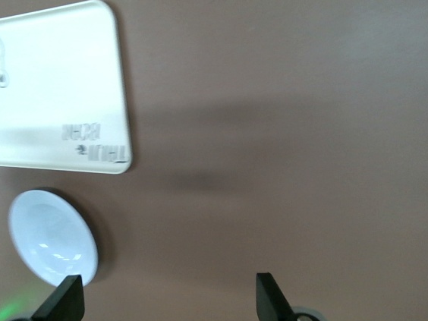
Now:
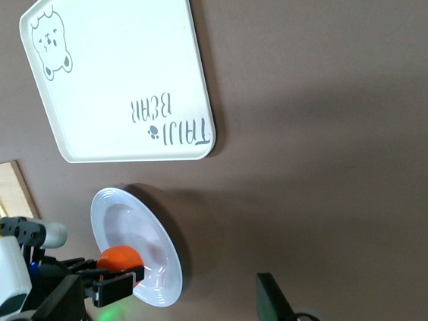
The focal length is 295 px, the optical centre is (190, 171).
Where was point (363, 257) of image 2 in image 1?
[217, 239]
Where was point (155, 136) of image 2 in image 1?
[83, 152]
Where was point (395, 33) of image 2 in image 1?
[234, 118]
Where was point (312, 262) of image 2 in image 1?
[190, 244]
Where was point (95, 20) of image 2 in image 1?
[39, 55]
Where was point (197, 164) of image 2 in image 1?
[116, 176]
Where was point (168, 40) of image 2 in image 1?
[103, 88]
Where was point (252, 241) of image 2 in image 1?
[152, 232]
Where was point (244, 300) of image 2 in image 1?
[144, 276]
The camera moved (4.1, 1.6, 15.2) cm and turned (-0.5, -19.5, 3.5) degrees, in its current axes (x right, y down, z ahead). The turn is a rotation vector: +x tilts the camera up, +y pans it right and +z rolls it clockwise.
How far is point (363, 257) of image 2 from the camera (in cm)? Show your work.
Match in image 1: (217, 239)
Lens distortion: small
Corrected for the turn = (217, 239) rotated by (0.5, 19.5, -3.5) degrees = (330, 238)
Parallax in x = 330 − 363 = -33 px
Pixels from centre = 330 − 190 = 140 px
Depth = (focal length × move right − pixels from centre × move ahead) ÷ parallax = (295 × 4.1 − 140 × 15.2) ÷ (-33) = (1209.5 − 2128) ÷ (-33) = -918.5 ÷ (-33) = 27.8 cm
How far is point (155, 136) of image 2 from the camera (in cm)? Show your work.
Match in image 1: (83, 152)
Lens distortion: small
Corrected for the turn = (83, 152) rotated by (0.5, 19.5, -3.5) degrees = (187, 154)
Parallax in x = 187 − 155 = 32 px
Pixels from centre = 187 − 190 = -3 px
Depth = (focal length × move right − pixels from centre × move ahead) ÷ parallax = (295 × 4.1 − (-3) × 15.2) ÷ 32 = (1209.5 − (-45.6)) ÷ 32 = 1255.1 ÷ 32 = 39.2 cm
